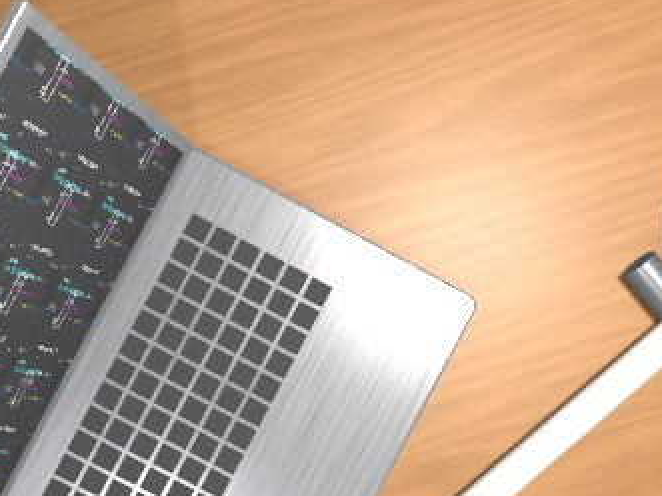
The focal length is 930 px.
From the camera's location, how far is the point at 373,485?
651mm

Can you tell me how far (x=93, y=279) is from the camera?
61.2 centimetres

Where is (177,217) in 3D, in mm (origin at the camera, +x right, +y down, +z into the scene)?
(-108, -21, 653)

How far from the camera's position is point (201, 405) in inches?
25.37

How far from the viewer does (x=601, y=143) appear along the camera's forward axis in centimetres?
69.1

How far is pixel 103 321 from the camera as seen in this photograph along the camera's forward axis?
0.644 metres

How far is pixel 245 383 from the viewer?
648 mm

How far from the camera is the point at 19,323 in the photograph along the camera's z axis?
0.559 meters

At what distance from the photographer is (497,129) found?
0.686m

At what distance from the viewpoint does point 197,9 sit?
67.5 cm
